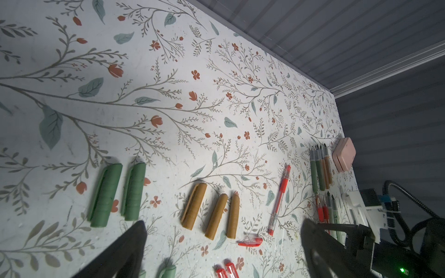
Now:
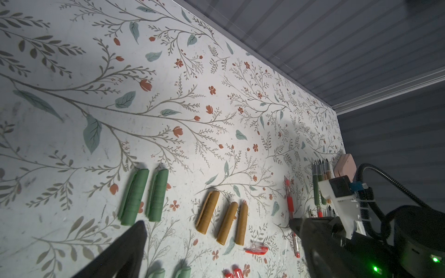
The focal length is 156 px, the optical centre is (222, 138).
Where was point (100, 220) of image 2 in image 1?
[66, 223]
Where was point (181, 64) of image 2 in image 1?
[157, 47]
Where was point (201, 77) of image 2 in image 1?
[182, 61]
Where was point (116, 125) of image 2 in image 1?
[80, 117]
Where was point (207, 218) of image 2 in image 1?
[193, 213]
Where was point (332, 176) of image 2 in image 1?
[331, 161]
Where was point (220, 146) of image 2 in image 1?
[207, 135]
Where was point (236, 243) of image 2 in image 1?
[227, 237]
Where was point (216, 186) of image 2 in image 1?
[203, 178]
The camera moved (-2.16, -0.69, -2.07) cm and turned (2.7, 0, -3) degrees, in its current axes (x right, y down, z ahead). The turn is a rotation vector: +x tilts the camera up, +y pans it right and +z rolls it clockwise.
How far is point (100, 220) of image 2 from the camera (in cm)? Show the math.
Match in image 1: (66, 223)
Lens distortion: small, but non-square pixels can throw off triangulation
Depth ≈ 15.8 cm
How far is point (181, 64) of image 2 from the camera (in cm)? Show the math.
Match in image 1: (157, 47)
Lens distortion: small, but non-square pixels can throw off triangulation
Depth ≈ 26.3 cm
